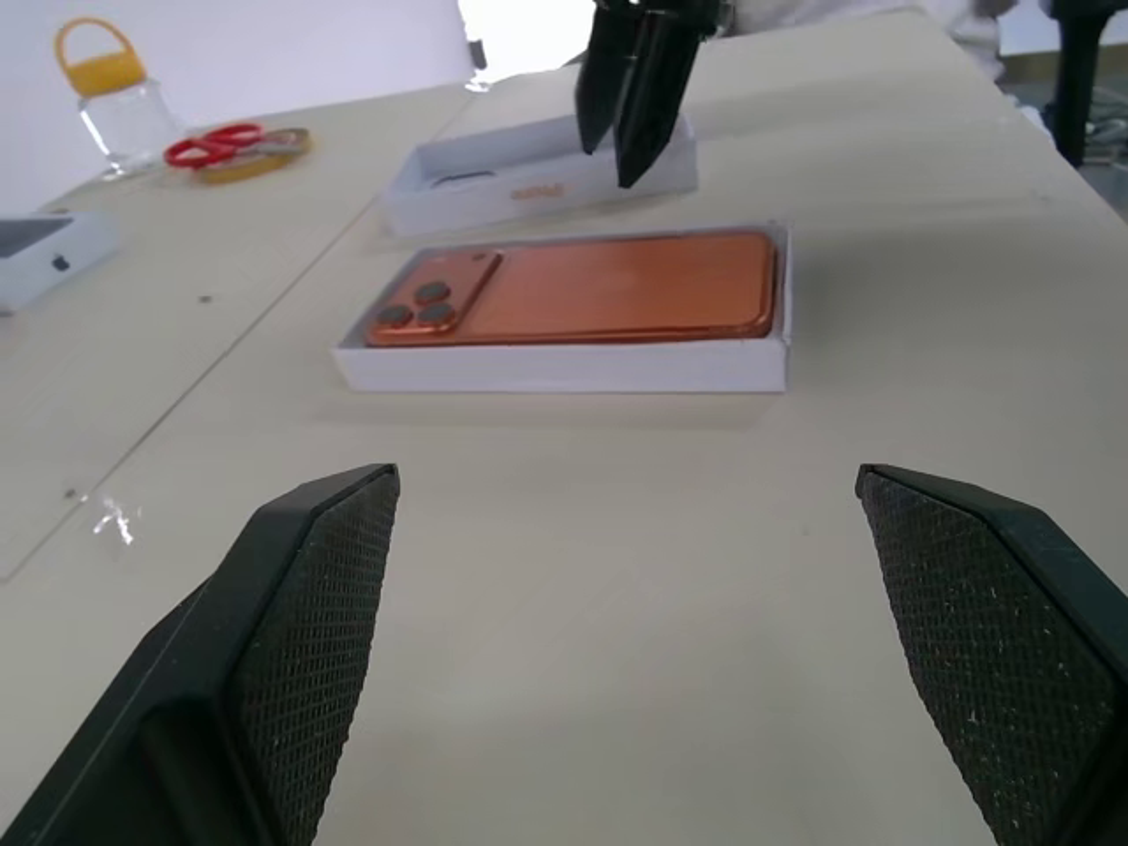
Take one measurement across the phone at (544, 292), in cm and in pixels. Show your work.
Actual size ≈ 15.9 cm
Endpoints: (385, 299), (774, 283)
Size in the image = √((774 - 385)² + (299 - 283)²) = 389 px
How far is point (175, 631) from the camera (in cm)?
6.2
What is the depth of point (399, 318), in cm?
27.4
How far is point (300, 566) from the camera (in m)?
0.069
